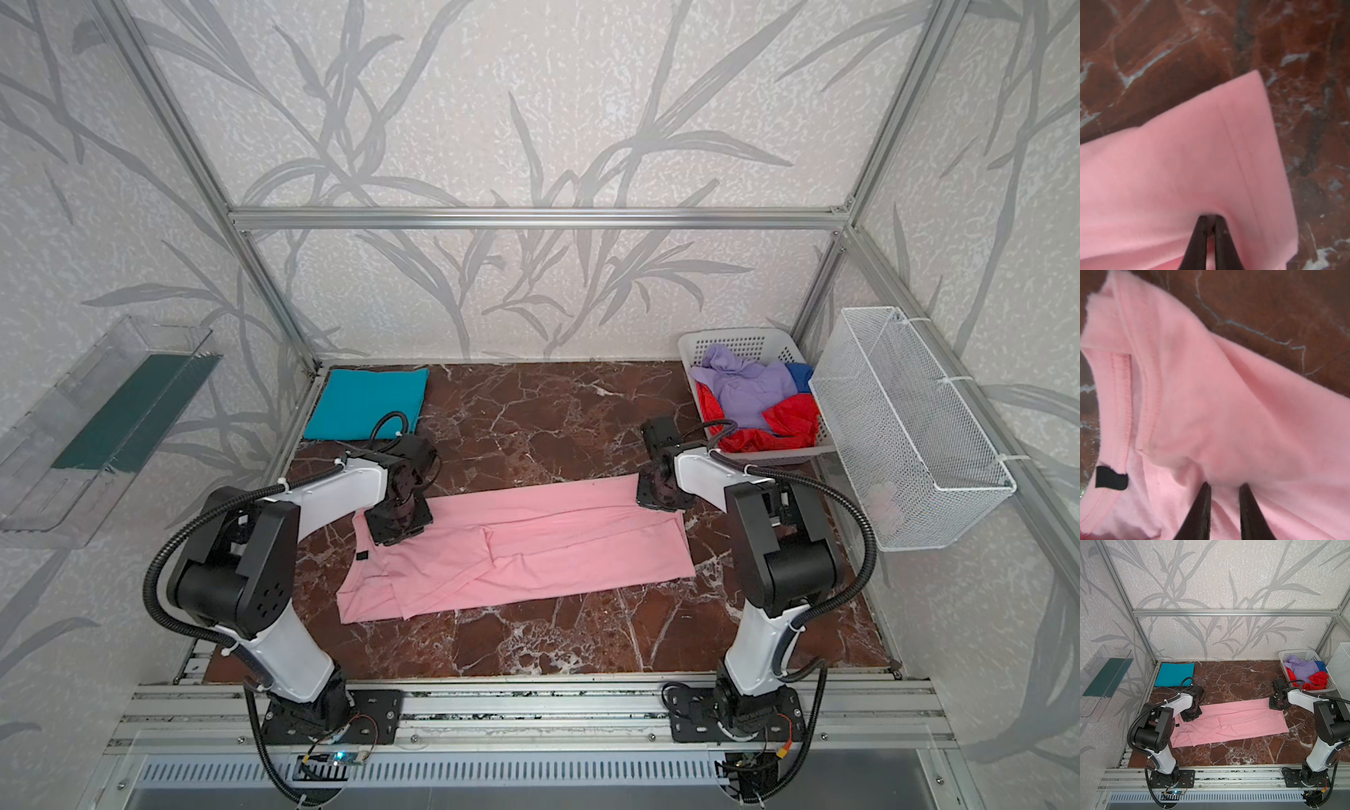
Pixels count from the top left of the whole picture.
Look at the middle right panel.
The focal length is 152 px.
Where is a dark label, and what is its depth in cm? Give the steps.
Pixel: (1111, 481)
Edge pixels: (1095, 476), (1128, 480)
Size in pixels = √((1128 - 1095)² + (480 - 476)²) = 33 px
Physical size ≈ 2.5 cm
Distance = focal length · physical size / size in pixels = 152 · 2.5 / 33 = 11.5 cm
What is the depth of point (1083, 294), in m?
0.080
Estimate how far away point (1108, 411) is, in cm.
9.5
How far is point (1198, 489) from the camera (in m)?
0.095
